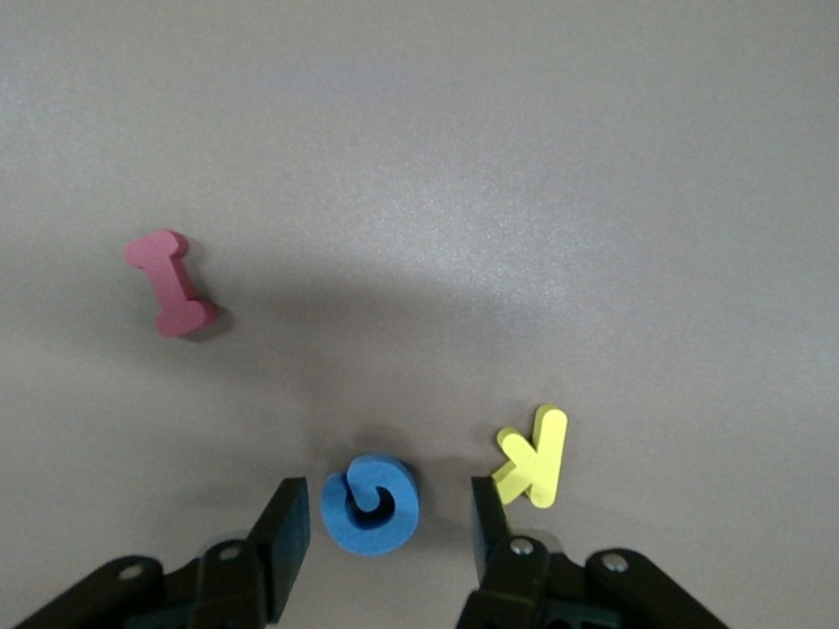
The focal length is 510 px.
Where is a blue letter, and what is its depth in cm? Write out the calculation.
Pixel: (371, 505)
Endpoints: (328, 532), (413, 480)
Span in pixels = √((413 - 328)² + (532 - 480)²) = 100 px
Actual span ≈ 3.2 cm
Distance from the camera = focal length × actual span / span in pixels = 510 × 3.2 / 100 = 16.3 cm
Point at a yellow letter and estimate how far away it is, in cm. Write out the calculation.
Pixel: (531, 456)
Endpoints: (502, 452), (562, 458)
Span in pixels = √((562 - 502)² + (458 - 452)²) = 60 px
Actual span ≈ 1.9 cm
Distance from the camera = focal length × actual span / span in pixels = 510 × 1.9 / 60 = 16.1 cm
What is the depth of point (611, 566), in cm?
10.4
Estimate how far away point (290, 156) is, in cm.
15.9
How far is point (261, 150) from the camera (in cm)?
15.8
